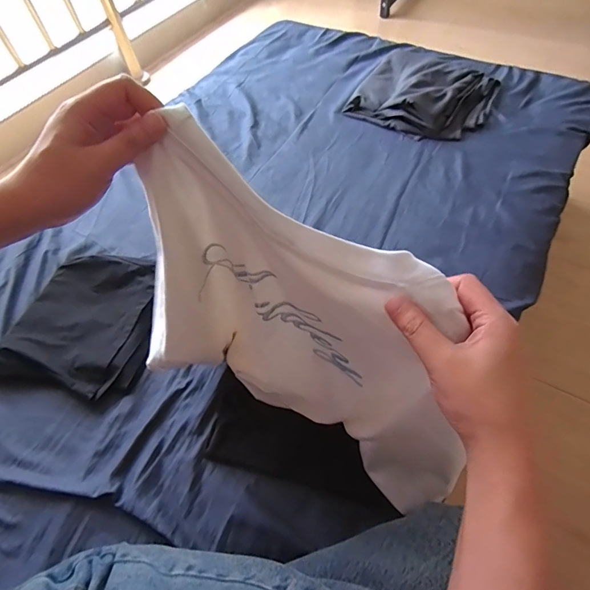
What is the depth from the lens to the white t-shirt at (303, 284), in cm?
40.2
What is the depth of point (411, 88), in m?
0.943
